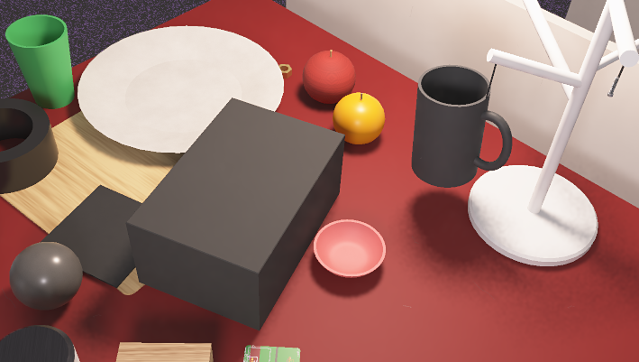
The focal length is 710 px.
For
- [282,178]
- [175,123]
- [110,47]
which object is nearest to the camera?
[282,178]

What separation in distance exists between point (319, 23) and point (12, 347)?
2.782ft

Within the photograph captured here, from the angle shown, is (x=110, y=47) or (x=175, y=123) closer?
(x=175, y=123)

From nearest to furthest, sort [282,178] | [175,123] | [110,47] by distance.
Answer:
[282,178] → [175,123] → [110,47]

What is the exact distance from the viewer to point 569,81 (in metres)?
0.686

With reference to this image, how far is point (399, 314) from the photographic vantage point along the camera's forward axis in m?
0.735

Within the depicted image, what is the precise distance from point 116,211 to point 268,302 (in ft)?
0.727

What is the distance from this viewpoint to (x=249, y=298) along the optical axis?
67.7 cm

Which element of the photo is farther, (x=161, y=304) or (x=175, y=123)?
(x=175, y=123)

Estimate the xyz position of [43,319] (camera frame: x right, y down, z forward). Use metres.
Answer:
(-0.273, 0.136, 0.713)

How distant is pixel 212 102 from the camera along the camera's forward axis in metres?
0.945

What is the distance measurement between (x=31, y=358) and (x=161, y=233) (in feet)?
0.543

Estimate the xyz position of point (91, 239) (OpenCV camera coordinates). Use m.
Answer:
(-0.246, 0.063, 0.778)

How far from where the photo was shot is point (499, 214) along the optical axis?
0.820 meters

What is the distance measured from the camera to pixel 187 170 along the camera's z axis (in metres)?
0.728

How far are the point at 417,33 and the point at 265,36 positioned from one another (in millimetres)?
240

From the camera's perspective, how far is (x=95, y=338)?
2.298 ft

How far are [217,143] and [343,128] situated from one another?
185 mm

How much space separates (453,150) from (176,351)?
1.113ft

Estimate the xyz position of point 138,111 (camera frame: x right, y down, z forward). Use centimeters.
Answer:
(-23.3, -8.9, 92.6)

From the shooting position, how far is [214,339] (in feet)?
2.312

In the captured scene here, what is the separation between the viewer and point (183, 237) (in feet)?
2.188
